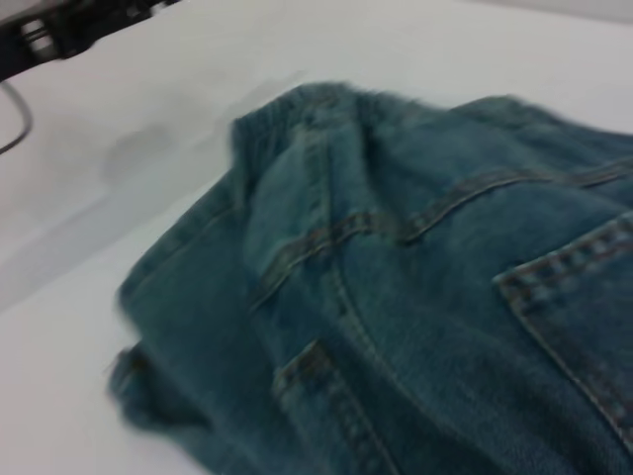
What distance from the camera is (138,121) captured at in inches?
19.42

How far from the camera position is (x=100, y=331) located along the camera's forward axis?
0.35 metres

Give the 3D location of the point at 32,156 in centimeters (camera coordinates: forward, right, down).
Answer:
(52.5, -25.2, -7.2)

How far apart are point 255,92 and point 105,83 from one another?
19.0 centimetres

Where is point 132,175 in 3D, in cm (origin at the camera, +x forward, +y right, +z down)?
(44.6, -14.1, -4.7)

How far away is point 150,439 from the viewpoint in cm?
29.0

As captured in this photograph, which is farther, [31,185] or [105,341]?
[31,185]

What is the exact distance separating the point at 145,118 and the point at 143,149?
0.141 feet

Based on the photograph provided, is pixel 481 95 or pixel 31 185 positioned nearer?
pixel 481 95

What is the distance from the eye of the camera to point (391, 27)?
0.44m

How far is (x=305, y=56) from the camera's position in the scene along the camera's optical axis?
459 millimetres

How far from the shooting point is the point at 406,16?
44.1 centimetres

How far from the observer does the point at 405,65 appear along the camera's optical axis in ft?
1.32

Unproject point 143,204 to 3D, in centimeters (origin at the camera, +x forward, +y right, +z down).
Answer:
(41.7, -12.4, -2.4)

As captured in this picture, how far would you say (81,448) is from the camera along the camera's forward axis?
303 mm

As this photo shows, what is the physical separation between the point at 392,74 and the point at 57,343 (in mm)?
271

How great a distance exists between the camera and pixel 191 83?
500 millimetres

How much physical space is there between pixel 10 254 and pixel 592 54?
0.41 metres

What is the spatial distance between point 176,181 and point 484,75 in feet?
0.71

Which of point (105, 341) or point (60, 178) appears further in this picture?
point (60, 178)
